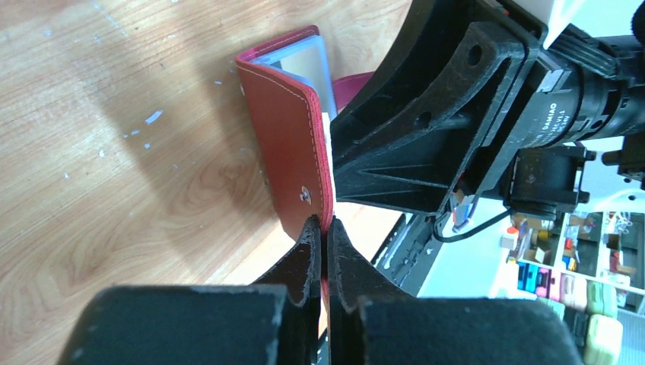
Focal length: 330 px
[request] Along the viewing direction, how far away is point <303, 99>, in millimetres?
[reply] 112 mm
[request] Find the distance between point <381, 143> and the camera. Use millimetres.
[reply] 156 mm
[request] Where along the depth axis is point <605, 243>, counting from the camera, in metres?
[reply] 3.970 m
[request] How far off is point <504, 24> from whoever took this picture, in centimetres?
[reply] 12.6 cm
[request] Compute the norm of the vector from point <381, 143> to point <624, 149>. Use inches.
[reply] 6.8 in
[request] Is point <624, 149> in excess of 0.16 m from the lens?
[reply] Yes
